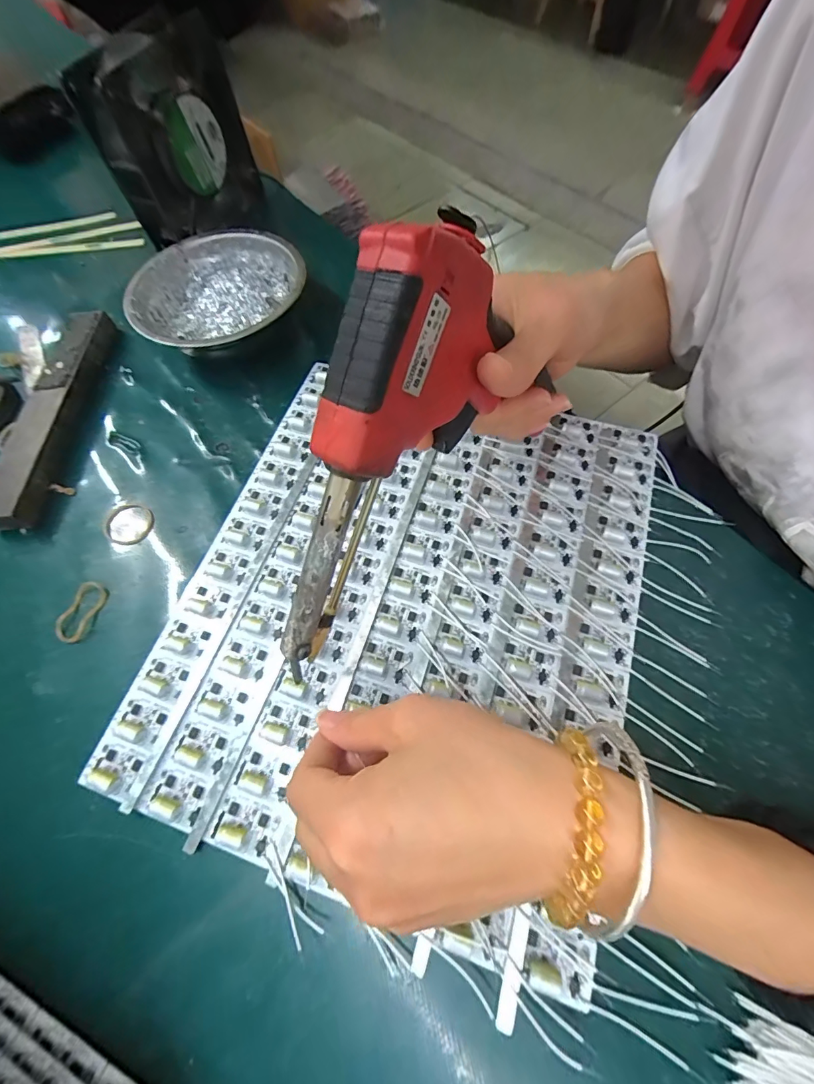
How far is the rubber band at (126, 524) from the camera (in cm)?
27.3
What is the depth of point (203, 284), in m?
0.31
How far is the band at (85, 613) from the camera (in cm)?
25.0
